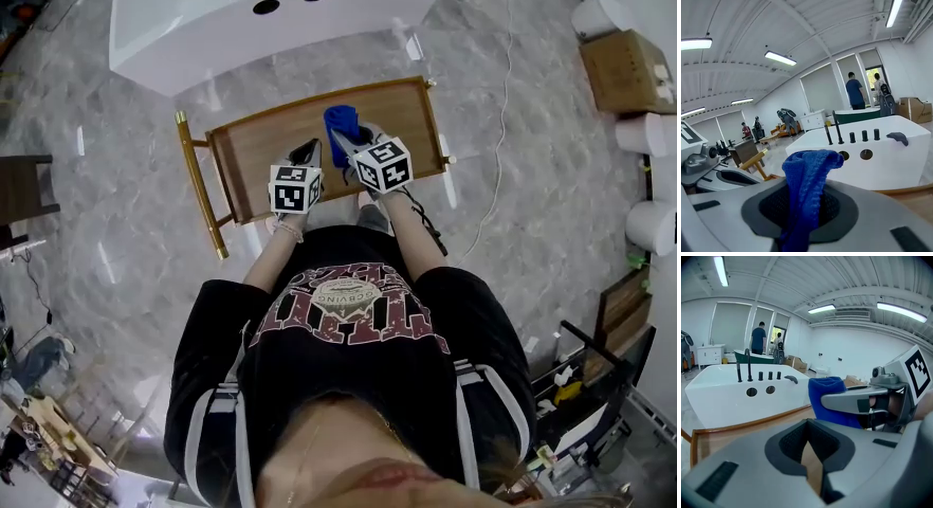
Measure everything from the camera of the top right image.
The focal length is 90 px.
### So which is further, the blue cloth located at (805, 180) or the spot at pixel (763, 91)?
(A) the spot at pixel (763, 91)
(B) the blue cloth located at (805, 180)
(A)

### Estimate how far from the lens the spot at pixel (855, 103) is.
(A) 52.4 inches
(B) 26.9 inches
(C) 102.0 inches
(C)

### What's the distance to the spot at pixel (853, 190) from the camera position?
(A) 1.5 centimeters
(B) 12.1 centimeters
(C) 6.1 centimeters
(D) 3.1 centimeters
(C)

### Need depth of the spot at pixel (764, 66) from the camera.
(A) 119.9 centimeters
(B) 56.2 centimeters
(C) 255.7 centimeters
(C)

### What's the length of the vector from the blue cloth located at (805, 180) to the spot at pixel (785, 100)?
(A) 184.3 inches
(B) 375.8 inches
(A)

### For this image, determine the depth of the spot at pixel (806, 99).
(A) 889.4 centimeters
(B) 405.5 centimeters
(B)

